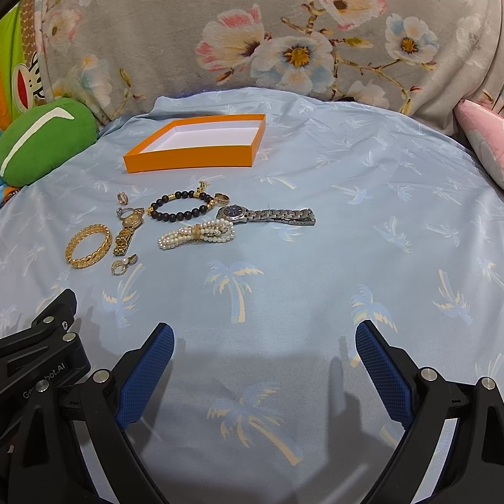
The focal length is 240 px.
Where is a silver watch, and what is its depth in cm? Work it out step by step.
Location: (237, 214)
Edge pixels: (217, 213), (314, 216)
Size in the image = √((314 - 217)² + (216 - 213)²) = 97 px
Real size ≈ 9.2 cm
Distance = focal length × real size / size in the image = 240 × 9.2 / 97 = 22.8 cm
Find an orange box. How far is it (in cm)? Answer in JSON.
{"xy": [211, 140], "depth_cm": 39.6}
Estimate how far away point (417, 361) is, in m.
0.12
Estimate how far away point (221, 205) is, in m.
0.24
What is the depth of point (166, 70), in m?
0.45
